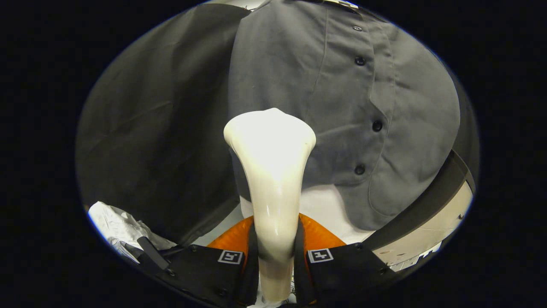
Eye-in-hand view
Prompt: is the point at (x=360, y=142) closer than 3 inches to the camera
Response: No

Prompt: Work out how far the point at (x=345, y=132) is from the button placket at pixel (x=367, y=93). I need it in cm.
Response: 6.5 centimeters

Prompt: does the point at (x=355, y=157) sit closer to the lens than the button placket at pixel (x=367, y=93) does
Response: No

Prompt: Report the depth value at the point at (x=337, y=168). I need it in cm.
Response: 17.4 centimeters

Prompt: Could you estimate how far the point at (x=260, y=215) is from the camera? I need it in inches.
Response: 4.2 inches

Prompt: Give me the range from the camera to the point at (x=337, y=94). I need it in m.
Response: 0.136 meters

